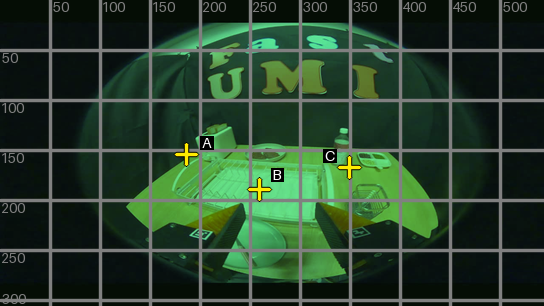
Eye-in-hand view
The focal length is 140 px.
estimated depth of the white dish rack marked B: 17 in.
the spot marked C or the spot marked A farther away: The spot marked A.
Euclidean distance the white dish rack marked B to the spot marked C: 15 in.
